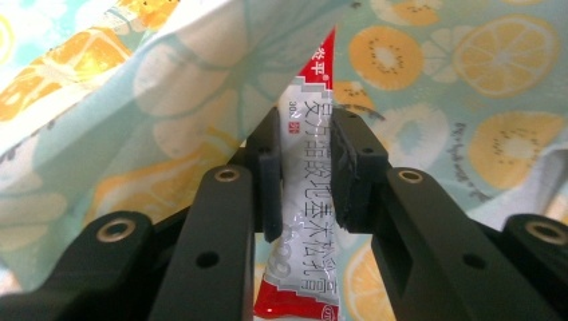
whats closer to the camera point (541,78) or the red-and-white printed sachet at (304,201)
red-and-white printed sachet at (304,201)
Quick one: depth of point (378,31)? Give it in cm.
19.2
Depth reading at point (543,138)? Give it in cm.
15.4
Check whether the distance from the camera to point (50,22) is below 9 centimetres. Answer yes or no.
no
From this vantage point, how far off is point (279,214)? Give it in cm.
8.6
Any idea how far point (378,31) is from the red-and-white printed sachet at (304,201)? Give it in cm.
14.6
